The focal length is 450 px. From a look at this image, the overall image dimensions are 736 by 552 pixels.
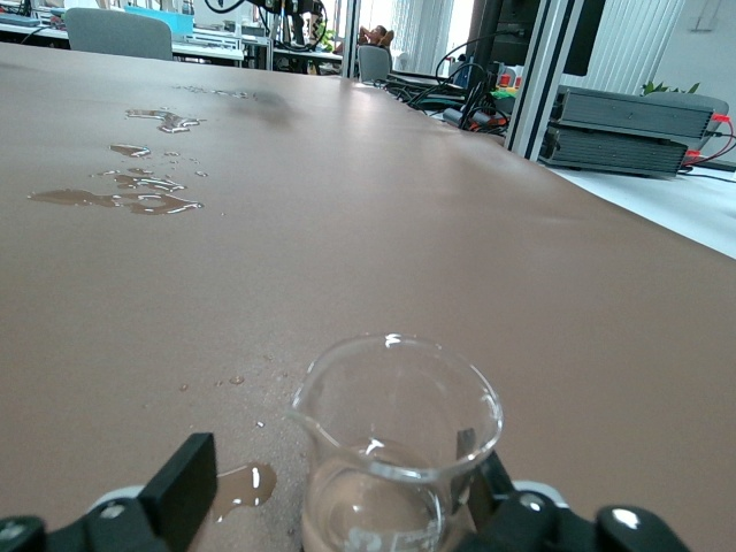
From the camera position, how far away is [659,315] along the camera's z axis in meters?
0.298

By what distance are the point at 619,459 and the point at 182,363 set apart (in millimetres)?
192

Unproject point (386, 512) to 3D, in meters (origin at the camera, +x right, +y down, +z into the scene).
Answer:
(0.005, 0.072, 0.135)

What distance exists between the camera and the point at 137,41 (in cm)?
218.1

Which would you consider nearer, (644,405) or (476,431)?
(476,431)

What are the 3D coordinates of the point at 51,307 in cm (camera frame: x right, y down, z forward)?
(-16.2, 1.5, 22.3)

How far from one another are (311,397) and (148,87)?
3.080 feet

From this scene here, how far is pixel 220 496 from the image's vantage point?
0.147m

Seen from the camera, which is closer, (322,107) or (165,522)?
(165,522)

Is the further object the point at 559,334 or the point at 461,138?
the point at 461,138

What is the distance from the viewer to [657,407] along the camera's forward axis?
0.214 metres

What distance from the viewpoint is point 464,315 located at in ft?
0.873

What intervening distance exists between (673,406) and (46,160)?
0.534m

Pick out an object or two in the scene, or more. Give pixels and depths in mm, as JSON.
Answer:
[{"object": "pouring lip", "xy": [303, 409], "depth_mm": 179}, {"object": "small puddle", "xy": [244, 484], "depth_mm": 152}]

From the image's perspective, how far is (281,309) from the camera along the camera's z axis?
0.815 feet

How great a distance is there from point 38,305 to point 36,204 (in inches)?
6.03

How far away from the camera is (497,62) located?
1213 millimetres

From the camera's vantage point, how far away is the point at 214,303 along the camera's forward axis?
0.246 meters
